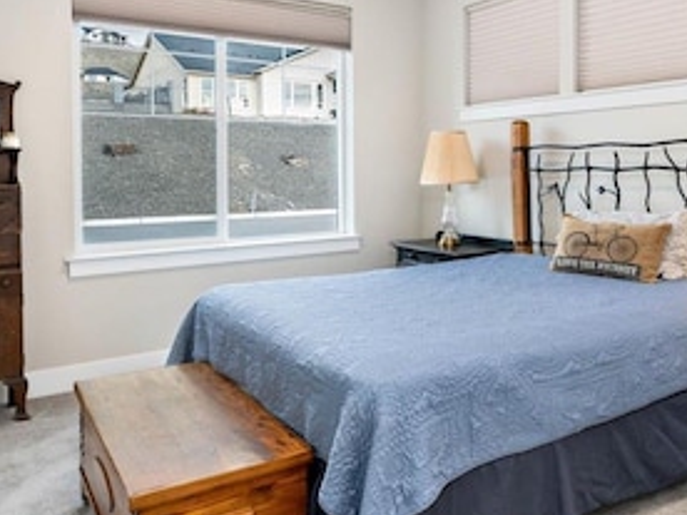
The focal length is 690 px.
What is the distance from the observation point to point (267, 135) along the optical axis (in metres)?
4.54

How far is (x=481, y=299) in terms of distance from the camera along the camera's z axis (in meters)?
2.69

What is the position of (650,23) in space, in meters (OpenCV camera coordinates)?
(1.61, -1.22, 3.31)

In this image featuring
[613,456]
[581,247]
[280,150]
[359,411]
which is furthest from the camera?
[280,150]

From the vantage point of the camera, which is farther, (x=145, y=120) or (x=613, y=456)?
(x=145, y=120)

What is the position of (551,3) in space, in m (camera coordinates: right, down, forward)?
(1.26, -1.53, 3.87)

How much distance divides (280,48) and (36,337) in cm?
221

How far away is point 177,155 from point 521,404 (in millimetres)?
2889

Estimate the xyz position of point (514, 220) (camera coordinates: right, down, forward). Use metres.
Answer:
(1.05, -0.24, 4.09)

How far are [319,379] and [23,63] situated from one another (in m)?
2.65

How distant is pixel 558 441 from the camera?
2.17 metres

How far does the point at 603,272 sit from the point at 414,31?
2.60 m

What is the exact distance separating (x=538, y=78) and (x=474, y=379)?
267 cm

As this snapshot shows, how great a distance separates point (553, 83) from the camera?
3.93 meters

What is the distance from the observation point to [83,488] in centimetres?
266

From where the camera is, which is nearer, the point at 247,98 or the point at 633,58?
the point at 633,58

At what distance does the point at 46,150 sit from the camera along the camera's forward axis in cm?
378

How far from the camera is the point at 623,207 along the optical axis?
3533 mm

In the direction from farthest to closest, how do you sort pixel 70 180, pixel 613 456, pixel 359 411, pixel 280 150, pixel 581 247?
pixel 280 150
pixel 70 180
pixel 581 247
pixel 613 456
pixel 359 411

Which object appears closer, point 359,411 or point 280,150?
point 359,411

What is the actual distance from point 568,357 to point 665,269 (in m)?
1.08

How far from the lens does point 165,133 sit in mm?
4205

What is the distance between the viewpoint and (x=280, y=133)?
4.58m
